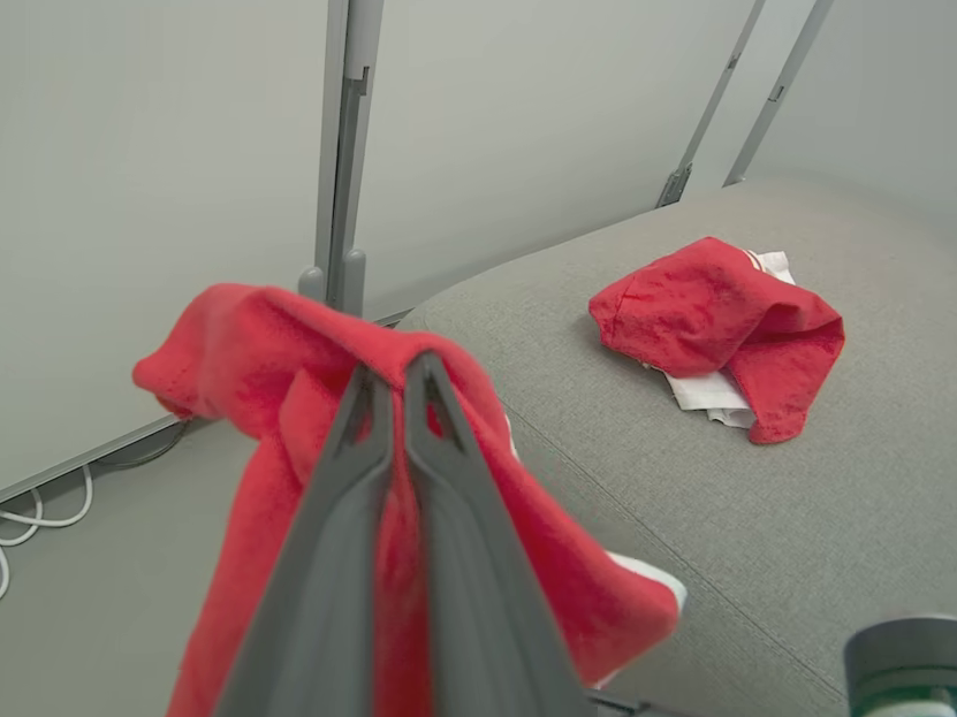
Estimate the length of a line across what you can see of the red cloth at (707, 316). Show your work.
Actual span ~ 17.6 cm
Edge pixels: (636, 270), (818, 390)
Span in pixels = sqrt((818 - 636)**2 + (390 - 270)**2) = 218 px
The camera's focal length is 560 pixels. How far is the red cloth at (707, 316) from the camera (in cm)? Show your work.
Depth = focal length * actual span / span in pixels = 560 * 17.6 / 218 = 45.2 cm
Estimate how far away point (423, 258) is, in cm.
95.8
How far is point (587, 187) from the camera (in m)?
1.189
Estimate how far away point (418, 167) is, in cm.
82.3
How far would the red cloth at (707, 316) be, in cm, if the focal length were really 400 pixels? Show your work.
Depth = focal length * actual span / span in pixels = 400 * 17.6 / 218 = 32.3 cm
